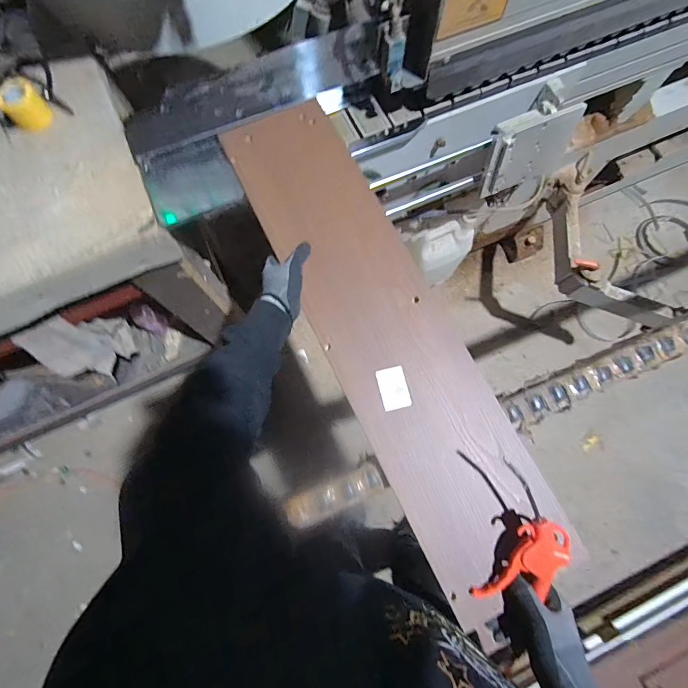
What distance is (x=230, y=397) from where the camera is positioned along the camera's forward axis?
17.97 inches

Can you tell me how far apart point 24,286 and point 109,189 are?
223 mm

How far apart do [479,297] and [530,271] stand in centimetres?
26.7

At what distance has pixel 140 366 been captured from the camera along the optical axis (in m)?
1.234

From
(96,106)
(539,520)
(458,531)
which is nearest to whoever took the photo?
(539,520)

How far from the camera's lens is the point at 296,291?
56.4cm

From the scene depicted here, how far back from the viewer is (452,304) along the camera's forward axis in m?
1.595

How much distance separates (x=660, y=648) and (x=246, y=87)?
6.226ft

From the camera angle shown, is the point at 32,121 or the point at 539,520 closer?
the point at 539,520

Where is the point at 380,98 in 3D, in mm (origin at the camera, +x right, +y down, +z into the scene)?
(70, -469, 710)

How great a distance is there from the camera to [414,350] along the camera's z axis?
1.892 feet

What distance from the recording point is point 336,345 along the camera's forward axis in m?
0.578

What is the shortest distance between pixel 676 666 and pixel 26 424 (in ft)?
6.951

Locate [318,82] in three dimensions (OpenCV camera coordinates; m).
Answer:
(-0.049, -0.496, 0.706)

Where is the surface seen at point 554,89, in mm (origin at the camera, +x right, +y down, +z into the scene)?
(421, -508, 744)

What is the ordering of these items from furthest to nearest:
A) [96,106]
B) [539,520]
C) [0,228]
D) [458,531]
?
1. [96,106]
2. [0,228]
3. [458,531]
4. [539,520]

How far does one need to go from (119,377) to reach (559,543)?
4.241ft

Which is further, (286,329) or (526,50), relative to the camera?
(526,50)

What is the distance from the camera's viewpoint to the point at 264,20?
0.802 metres

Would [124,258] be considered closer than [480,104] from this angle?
Yes

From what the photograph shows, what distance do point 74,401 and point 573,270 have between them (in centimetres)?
162.0

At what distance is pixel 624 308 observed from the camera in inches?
44.48

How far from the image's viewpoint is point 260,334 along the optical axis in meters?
0.510
